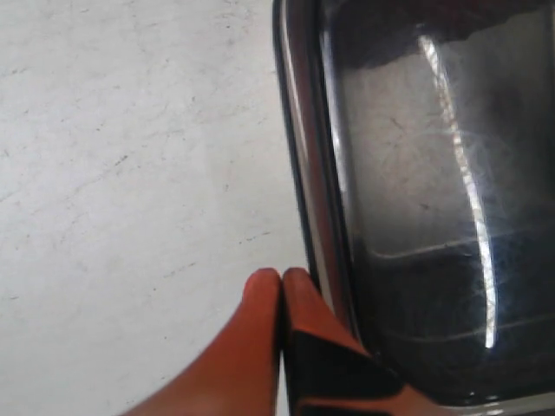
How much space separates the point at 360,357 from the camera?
7.5 cm

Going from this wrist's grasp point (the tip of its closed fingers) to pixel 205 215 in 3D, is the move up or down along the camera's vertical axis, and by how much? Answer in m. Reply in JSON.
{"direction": "up", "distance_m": 0.020}

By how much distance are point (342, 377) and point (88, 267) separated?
0.488ft

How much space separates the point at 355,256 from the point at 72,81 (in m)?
0.14

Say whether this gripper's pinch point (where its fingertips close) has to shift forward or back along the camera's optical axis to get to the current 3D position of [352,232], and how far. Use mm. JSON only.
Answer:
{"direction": "forward", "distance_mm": 60}

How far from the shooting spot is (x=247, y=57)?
173mm

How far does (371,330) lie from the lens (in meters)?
0.19

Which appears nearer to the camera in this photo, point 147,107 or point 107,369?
point 147,107

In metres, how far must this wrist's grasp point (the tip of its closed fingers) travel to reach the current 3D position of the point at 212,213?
0.07

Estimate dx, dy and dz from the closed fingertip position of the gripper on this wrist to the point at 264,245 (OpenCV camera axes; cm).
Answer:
(-0.7, -0.7, 6.8)

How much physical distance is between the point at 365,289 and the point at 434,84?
8.9 centimetres

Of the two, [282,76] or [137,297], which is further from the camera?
[137,297]

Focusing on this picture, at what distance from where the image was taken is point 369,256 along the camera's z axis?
182 mm

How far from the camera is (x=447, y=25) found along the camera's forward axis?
16.5 centimetres

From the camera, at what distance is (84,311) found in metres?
0.19

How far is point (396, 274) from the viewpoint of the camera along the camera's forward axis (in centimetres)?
18.4

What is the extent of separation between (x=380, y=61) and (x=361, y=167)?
0.04 m

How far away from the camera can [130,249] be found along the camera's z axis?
0.607 feet

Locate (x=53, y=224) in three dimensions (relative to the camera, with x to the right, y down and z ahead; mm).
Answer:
(-94, 15, 181)

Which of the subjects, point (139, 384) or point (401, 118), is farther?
point (139, 384)

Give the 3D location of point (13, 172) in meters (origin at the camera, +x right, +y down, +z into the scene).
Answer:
(-0.107, -0.006, 0.176)

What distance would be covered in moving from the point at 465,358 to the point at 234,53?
0.542 ft

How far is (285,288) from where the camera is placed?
0.335 feet

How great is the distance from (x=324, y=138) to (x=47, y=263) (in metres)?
0.13

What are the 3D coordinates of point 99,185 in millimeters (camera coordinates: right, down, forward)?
(-74, -1, 179)
